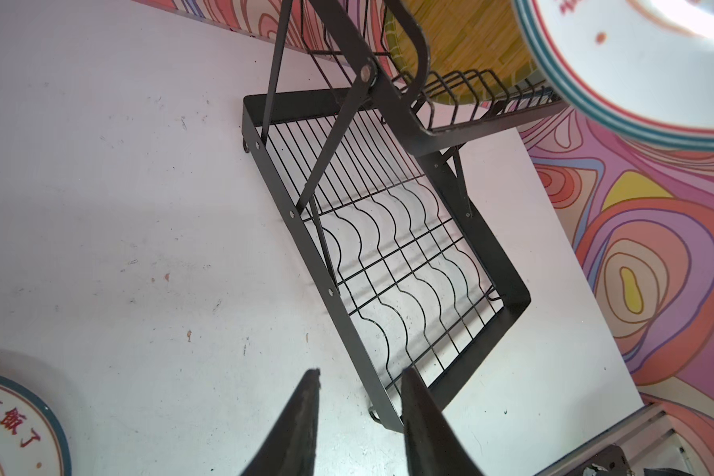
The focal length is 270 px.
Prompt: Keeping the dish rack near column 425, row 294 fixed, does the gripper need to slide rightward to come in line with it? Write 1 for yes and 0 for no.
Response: 1

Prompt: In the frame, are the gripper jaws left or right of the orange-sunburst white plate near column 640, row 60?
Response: left

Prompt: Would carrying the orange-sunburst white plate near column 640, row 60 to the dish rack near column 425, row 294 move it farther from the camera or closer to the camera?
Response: farther

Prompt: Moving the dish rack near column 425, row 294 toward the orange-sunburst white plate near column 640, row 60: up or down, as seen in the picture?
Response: up

